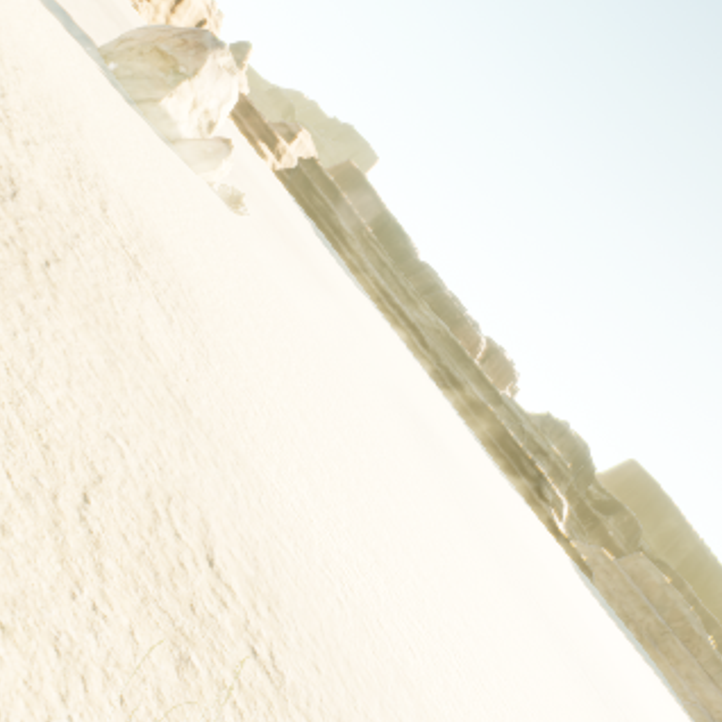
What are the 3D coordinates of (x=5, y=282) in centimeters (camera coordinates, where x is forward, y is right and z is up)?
(757, -332, 82)

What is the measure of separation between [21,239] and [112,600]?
4.74 metres

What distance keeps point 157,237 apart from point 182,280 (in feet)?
4.28

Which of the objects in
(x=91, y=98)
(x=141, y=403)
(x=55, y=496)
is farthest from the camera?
(x=91, y=98)

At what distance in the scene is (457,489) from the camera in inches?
1293

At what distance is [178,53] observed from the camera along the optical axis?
90.3ft

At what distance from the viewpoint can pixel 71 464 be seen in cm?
636

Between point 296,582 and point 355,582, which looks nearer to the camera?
point 296,582

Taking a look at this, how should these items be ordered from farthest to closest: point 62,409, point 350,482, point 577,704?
1. point 577,704
2. point 350,482
3. point 62,409

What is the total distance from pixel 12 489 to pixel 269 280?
66.2 feet

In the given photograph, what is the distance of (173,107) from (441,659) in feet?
73.6

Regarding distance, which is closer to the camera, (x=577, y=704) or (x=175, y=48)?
(x=577, y=704)

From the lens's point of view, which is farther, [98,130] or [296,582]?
[98,130]

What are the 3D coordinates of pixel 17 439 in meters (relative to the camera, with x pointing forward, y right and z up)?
(5.94, -2.46, -0.52)

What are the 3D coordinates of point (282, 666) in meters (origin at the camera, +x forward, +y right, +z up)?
(7.11, -0.62, -2.69)

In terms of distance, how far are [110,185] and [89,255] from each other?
450cm

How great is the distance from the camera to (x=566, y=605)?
139 ft

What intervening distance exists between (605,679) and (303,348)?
2149cm

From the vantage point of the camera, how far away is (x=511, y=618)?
20.8m

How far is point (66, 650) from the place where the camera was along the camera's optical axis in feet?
16.0

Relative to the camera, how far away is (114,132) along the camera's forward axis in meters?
18.7

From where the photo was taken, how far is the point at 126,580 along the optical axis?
591 centimetres

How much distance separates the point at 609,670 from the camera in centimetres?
3721
